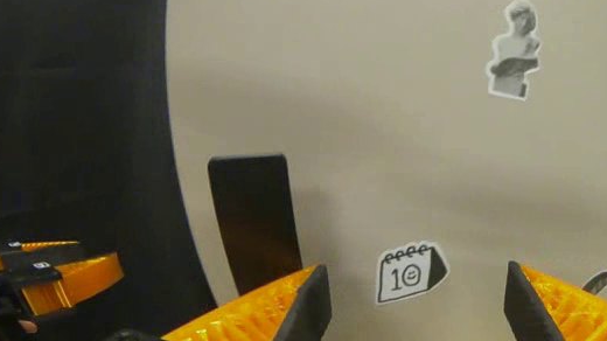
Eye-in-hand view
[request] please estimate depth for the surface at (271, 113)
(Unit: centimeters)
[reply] ~16.4 centimeters.
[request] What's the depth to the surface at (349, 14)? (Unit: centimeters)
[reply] ~15.8 centimeters.
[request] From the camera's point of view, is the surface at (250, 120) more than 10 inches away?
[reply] No.
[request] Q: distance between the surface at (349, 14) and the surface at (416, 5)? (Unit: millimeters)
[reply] ~36 millimeters.
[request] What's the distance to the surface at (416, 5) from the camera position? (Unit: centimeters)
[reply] ~16.2 centimeters.
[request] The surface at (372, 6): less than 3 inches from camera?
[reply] No.
